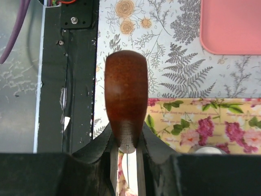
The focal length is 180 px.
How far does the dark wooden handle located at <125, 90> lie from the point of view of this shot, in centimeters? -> 6 centimeters
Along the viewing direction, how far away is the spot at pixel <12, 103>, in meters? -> 0.39 meters
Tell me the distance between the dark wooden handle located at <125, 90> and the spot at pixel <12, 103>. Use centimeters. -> 42 centimeters
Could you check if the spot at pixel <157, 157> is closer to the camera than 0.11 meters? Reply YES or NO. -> YES
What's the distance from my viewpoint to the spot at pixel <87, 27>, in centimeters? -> 36 centimeters
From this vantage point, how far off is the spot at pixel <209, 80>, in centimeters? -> 33 centimeters
